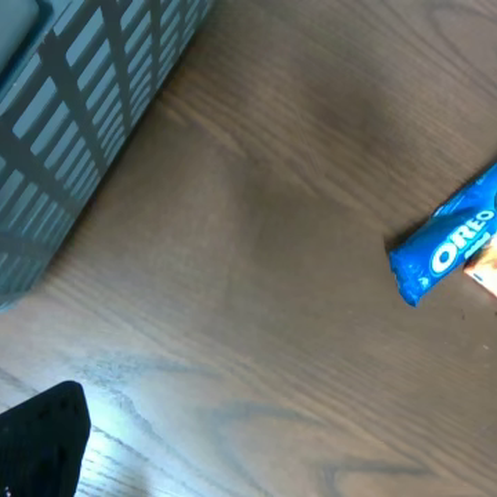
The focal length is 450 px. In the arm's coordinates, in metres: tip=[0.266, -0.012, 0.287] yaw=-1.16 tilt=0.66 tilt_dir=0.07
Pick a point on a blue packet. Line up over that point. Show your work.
Blue packet: pixel (465, 221)
Where the gripper would land: (208, 342)
Gap right in the image ≈ 0.227 m
Gap up in the image ≈ 0.110 m
Image right, in the arm's axes = (cos(yaw), sin(yaw)) = (cos(-1.16), sin(-1.16)) = (0.399, -0.917)
Image up, in the arm's axes = (-sin(yaw), cos(yaw)) = (0.917, 0.399)
Move = gap right × image right + gap up × image up = 0.227 × (0.399, -0.917) + 0.110 × (0.917, 0.399) = (0.191, -0.164) m
Target = tip + move = (0.266, -0.012) + (0.191, -0.164) = (0.457, -0.176) m
Distance to move = √(0.191² + (-0.164)²) = 0.252 m
Lined up before moving (within 0.02 m)? 0.252 ≥ 0.02, so no
